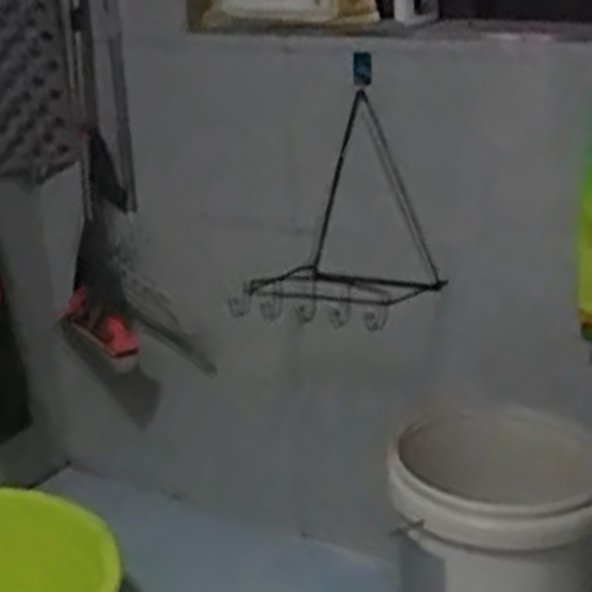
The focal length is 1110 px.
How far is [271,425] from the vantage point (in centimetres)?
193.8

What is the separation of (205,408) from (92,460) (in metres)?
0.362

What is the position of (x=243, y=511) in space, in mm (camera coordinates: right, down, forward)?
(-99, 407, 2092)

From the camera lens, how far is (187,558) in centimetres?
210.3

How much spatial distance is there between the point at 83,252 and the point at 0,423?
0.367 meters

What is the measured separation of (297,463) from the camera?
194.1 centimetres

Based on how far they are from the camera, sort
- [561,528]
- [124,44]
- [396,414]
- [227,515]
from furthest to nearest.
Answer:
1. [227,515]
2. [124,44]
3. [396,414]
4. [561,528]

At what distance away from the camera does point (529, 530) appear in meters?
1.486

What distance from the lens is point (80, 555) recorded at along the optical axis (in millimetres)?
1761

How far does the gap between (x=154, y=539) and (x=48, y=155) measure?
0.767m

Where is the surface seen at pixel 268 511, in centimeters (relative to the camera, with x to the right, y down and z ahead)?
(-5.1, 39.9, 205.3)

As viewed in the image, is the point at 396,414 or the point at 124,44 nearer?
the point at 396,414

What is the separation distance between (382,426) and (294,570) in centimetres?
42.7

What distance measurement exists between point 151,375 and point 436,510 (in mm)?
762

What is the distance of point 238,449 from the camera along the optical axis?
2031 millimetres

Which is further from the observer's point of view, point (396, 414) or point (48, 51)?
point (48, 51)

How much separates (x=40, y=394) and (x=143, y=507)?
1.107ft

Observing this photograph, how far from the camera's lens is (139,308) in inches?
82.28

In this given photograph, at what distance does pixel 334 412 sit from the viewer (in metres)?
1.809

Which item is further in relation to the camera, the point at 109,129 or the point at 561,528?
the point at 109,129

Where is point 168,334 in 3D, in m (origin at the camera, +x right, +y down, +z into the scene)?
(-0.238, 0.072, 2.056)

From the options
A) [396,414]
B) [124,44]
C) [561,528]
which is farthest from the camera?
[124,44]

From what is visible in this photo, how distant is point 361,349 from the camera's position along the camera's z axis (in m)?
1.660
